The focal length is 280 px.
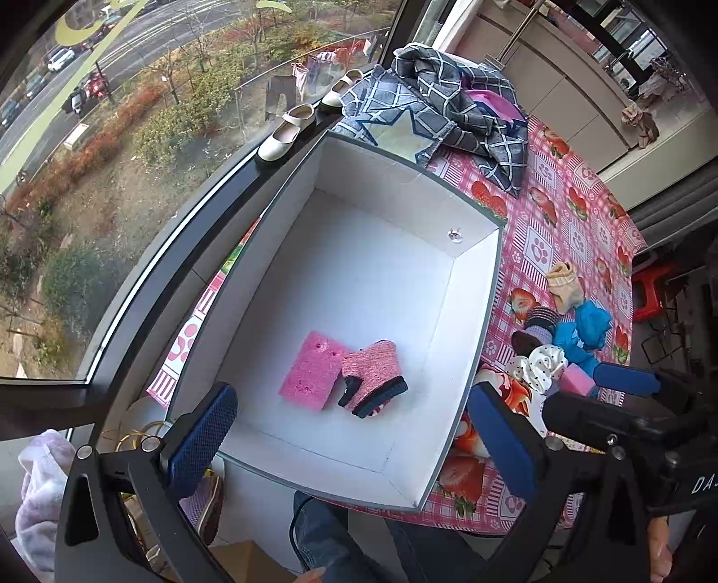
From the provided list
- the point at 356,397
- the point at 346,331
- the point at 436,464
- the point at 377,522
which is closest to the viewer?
the point at 436,464

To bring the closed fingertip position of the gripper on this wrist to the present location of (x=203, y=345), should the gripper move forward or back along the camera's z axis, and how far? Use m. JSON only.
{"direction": "forward", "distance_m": 0.045}

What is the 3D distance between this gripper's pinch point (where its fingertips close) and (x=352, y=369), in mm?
105

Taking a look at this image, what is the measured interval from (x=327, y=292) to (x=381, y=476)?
201 millimetres

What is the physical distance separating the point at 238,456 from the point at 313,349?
11.9cm

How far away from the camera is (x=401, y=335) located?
0.29 m

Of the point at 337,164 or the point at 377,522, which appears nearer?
the point at 337,164

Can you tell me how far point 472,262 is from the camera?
28.2 centimetres

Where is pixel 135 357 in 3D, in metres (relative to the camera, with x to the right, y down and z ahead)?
(-0.567, 0.135, 0.549)

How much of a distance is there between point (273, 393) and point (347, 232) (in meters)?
0.19

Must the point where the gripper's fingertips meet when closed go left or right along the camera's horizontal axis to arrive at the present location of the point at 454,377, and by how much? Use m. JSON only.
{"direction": "right", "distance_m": 0.088}

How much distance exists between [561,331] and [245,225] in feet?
2.64

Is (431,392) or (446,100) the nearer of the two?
(431,392)

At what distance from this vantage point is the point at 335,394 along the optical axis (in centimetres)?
26.2

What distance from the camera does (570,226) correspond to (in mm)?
428

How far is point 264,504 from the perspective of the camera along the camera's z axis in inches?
25.54

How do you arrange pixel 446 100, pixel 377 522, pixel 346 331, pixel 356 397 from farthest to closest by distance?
pixel 377 522 → pixel 446 100 → pixel 346 331 → pixel 356 397

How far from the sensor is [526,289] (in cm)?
35.6

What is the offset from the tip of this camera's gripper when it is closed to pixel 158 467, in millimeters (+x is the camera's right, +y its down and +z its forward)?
(-56, 12, -76)

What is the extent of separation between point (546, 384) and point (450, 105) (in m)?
0.41

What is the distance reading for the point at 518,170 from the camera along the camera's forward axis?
35.8 cm

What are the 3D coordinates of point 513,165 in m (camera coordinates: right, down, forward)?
(0.262, -0.229, 0.352)

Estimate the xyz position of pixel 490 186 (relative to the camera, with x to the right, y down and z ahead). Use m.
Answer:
(0.229, -0.197, 0.385)

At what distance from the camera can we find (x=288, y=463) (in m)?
0.19

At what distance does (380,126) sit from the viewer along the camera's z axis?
0.32 m

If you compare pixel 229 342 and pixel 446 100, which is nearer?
pixel 229 342

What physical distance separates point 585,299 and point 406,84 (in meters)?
0.52
